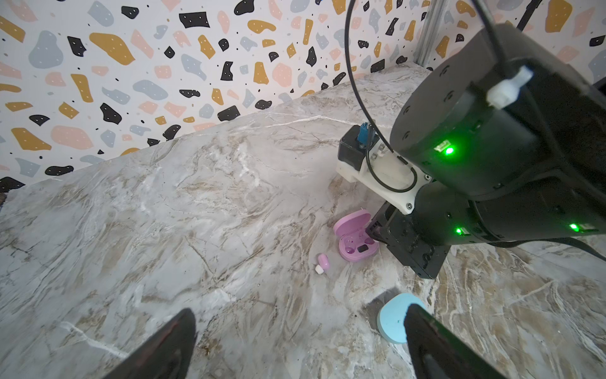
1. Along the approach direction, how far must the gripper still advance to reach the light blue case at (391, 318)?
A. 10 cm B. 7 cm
A
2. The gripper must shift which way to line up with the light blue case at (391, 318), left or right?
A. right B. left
A
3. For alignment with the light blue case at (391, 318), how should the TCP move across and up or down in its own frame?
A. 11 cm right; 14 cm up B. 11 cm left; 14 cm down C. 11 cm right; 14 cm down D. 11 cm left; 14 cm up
C
